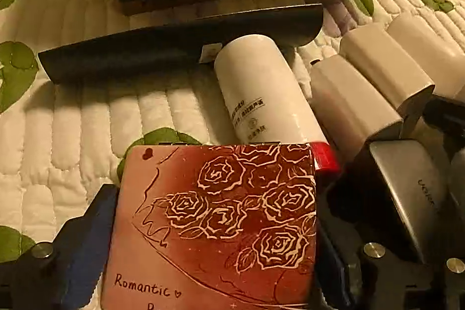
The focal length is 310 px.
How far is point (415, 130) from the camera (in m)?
0.142
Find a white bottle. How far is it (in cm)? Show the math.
Position in the image: (264, 90)
Edge pixels: (234, 130), (303, 95)
Size in the image = √((303 − 234)² + (130 − 95)²) = 77 px
Physical size ≈ 3.4 cm
Distance = focal length × physical size ÷ size in the image = 310 × 3.4 ÷ 77 = 13.7 cm
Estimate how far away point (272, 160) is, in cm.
9.7
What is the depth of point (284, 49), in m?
0.173
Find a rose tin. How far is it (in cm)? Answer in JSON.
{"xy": [219, 238], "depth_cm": 8.8}
